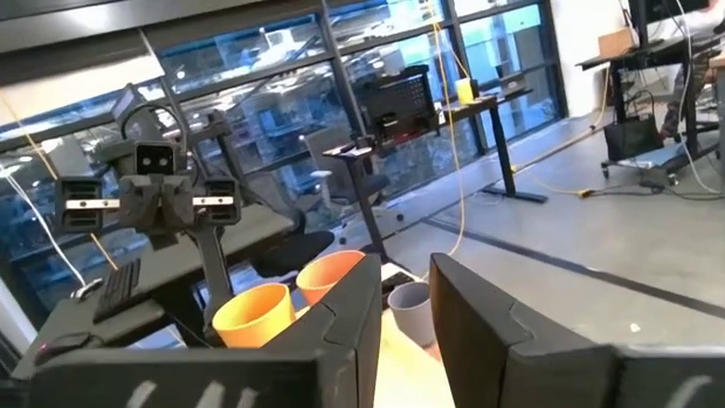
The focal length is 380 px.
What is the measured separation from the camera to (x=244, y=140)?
3.638 meters

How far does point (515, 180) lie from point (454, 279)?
3.970 metres

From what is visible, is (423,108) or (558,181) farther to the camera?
(558,181)

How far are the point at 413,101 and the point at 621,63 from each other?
5.345 feet

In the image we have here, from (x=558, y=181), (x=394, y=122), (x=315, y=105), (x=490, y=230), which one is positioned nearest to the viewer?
(x=394, y=122)

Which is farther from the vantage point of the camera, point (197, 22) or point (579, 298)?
point (197, 22)

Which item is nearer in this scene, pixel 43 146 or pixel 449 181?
pixel 43 146

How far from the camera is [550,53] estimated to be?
511.1 centimetres

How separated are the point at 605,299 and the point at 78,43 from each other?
399.8 centimetres

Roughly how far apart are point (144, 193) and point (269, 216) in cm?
93.0

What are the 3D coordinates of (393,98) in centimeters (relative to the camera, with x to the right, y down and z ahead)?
(20.1, -67.4, 242.0)

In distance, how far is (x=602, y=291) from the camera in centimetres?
189.1

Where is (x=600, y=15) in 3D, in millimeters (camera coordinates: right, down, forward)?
(2958, -2340, 4569)

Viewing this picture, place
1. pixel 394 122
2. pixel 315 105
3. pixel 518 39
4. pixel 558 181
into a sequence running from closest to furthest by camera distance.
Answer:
pixel 394 122
pixel 558 181
pixel 315 105
pixel 518 39

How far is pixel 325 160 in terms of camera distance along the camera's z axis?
342.7 centimetres

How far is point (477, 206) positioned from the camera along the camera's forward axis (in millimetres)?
3424

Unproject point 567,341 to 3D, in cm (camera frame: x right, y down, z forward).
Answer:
(3.3, 2.2, 6.0)

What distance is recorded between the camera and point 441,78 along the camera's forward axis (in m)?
4.314

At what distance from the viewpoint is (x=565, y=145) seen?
13.918 feet

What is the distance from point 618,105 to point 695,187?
888 mm

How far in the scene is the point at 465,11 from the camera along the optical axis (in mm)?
4481

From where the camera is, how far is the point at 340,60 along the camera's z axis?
3.755 m

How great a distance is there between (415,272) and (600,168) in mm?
2043
